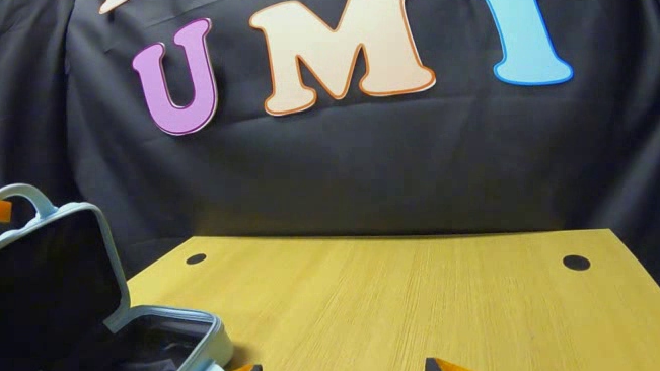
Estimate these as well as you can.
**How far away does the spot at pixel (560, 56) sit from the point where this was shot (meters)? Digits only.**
0.510

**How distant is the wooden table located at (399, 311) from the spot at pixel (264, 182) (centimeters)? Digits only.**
44.9

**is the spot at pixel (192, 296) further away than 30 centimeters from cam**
Yes

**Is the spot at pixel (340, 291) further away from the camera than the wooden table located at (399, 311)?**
Yes

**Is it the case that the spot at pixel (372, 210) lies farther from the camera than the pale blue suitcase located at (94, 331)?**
Yes

